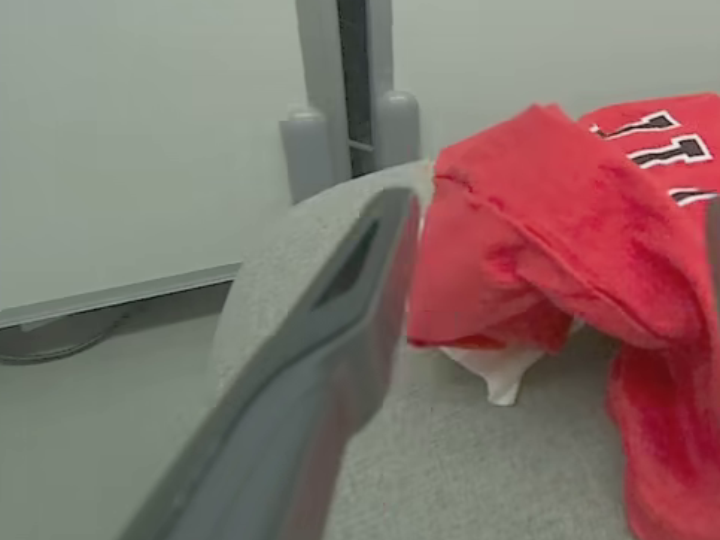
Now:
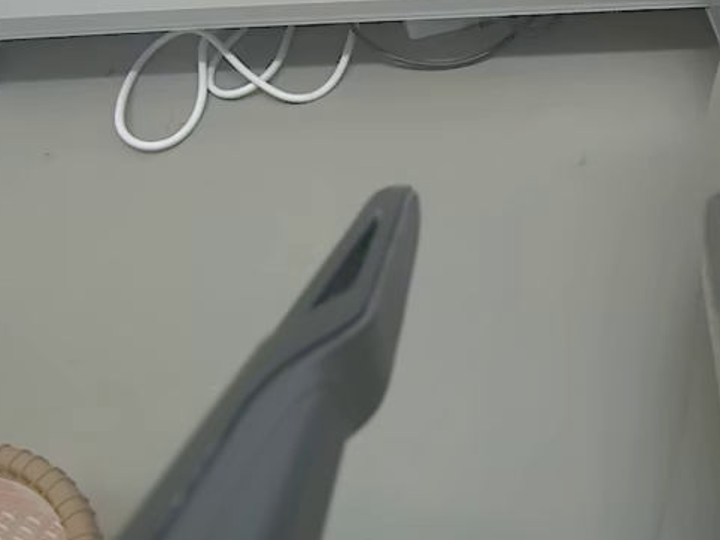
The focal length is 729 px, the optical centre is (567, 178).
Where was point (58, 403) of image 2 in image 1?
out of view
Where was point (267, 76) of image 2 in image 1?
out of view
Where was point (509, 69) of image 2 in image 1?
[127, 346]
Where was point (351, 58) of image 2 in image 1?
out of view
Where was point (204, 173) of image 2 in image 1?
out of view
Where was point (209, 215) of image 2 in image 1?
out of view
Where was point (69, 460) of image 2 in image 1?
out of view
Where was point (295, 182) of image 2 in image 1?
out of view
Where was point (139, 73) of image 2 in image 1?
out of view
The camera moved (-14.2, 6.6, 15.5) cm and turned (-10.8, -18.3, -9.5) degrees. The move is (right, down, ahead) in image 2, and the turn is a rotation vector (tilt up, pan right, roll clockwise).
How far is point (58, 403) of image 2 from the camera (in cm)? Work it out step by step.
Match in image 1: out of view, so can't triangulate
Depth by eye ≈ 45.2 cm
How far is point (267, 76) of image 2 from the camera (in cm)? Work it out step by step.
Match in image 1: out of view, so can't triangulate
Depth by eye ≈ 65.0 cm
